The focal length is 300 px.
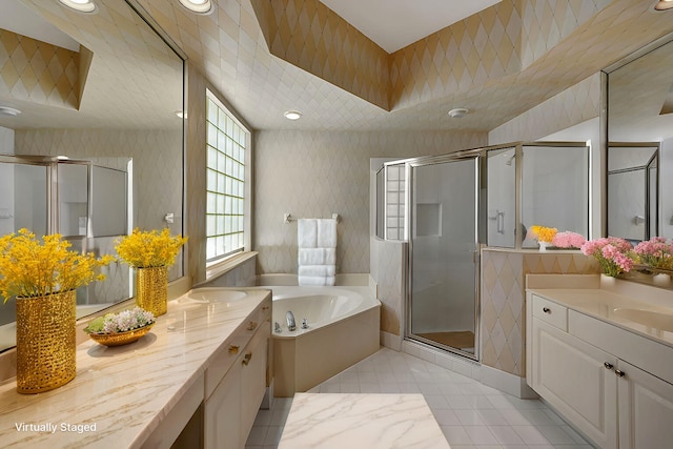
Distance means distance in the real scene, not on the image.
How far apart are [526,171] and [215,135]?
8.43ft

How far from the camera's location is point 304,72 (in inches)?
80.2

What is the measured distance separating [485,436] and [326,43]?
2729 millimetres

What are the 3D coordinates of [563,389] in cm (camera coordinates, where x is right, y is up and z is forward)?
(128, -94, 168)

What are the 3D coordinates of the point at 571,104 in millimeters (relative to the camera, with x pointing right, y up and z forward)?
(1832, 934, 2309)

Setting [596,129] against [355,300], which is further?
[355,300]

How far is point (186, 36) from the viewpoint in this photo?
5.41 feet

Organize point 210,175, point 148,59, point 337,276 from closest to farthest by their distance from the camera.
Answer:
point 148,59 < point 210,175 < point 337,276

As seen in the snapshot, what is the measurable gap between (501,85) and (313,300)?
2.48 meters

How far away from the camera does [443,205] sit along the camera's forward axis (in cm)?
268

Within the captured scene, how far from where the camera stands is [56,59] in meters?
0.99

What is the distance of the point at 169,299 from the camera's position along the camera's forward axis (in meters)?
1.68

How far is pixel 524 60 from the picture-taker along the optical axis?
2.02 meters

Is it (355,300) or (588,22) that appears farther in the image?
(355,300)

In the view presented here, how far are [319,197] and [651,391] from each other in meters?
2.87

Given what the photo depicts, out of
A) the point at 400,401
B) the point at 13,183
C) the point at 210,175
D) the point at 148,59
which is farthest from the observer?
the point at 210,175

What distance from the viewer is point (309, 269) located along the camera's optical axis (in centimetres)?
330

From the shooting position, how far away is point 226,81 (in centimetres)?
219

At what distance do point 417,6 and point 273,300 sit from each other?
2652mm

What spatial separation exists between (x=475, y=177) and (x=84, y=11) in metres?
2.47

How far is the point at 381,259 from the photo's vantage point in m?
2.94

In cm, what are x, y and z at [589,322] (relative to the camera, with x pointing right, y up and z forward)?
(130, -50, 152)

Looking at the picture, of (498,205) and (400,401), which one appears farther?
(498,205)
